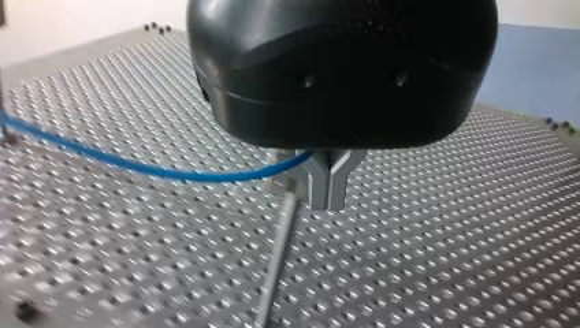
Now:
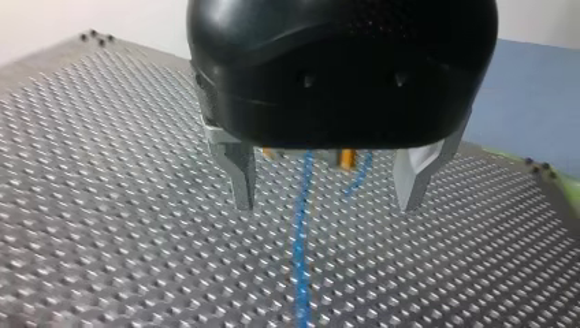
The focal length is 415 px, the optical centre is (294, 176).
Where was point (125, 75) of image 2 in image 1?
[180, 53]
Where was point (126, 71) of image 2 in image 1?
[181, 51]
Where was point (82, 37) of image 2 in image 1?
[146, 27]
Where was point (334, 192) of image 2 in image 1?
hidden
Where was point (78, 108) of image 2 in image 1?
[146, 71]
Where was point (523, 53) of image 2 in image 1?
[543, 36]
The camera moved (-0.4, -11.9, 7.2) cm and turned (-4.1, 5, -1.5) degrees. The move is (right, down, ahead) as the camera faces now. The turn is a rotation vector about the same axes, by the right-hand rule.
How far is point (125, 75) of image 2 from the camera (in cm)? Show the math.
In image 1: (180, 53)
Lens distortion: small
With the camera's turn undone = (180, 53) rotated by (4.1, -5, 1.5) degrees = (140, 12)
Parallax in y = 12 − 75 = -63 px
Pixels from centre = 12 − 176 = -164 px
Depth = (focal length × move down − pixels from centre × move ahead) ÷ parallax = (415 × (-11.9) − (-164) × 7.2) ÷ (-63) = (-4938.5 − (-1180.8)) ÷ (-63) = -3757.7 ÷ (-63) = 59.6 cm
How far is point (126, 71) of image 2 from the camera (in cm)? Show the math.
In image 1: (181, 51)
Lens distortion: small
With the camera's turn undone = (181, 51) rotated by (4.1, -5, 1.5) degrees = (142, 10)
Parallax in y = 10 − 71 = -61 px
Pixels from centre = 10 − 176 = -166 px
Depth = (focal length × move down − pixels from centre × move ahead) ÷ parallax = (415 × (-11.9) − (-166) × 7.2) ÷ (-61) = (-4938.5 − (-1195.2)) ÷ (-61) = -3743.3 ÷ (-61) = 61.4 cm
